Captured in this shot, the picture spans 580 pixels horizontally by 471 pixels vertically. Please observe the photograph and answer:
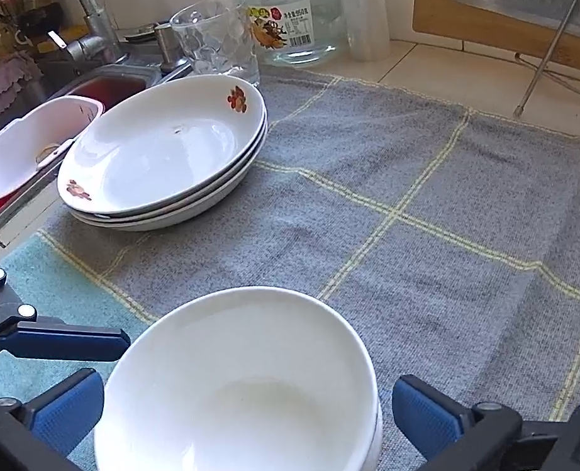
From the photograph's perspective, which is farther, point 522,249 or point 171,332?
point 522,249

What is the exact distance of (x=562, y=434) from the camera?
73 mm

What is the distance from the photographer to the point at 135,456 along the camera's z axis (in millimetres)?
142

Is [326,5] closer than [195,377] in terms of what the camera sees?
No

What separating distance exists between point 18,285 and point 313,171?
25.3 cm

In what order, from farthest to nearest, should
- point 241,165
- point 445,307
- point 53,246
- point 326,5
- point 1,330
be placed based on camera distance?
point 326,5 → point 53,246 → point 241,165 → point 445,307 → point 1,330

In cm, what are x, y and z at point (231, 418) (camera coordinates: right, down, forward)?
(-2.0, 6.3, 15.2)

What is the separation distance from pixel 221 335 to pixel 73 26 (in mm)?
960

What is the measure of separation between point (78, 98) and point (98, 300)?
0.41 metres

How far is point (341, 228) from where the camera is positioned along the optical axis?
31.4cm

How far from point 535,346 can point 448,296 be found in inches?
2.34

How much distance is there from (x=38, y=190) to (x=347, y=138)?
0.32m

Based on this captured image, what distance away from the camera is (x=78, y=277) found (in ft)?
1.08

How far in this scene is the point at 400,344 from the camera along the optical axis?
244 millimetres

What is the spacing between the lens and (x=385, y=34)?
47.5cm

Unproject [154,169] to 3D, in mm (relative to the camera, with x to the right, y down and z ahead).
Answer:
(-113, -56, 380)

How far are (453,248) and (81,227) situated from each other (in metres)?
0.29

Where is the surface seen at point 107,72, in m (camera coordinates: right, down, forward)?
(-0.273, -0.254, 0.650)

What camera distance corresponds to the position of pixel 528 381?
213 mm

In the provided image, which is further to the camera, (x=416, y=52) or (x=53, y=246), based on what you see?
(x=416, y=52)

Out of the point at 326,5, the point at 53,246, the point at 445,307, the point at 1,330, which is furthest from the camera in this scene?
the point at 326,5

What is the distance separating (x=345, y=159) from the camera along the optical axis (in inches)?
13.98

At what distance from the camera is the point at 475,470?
2.58 inches
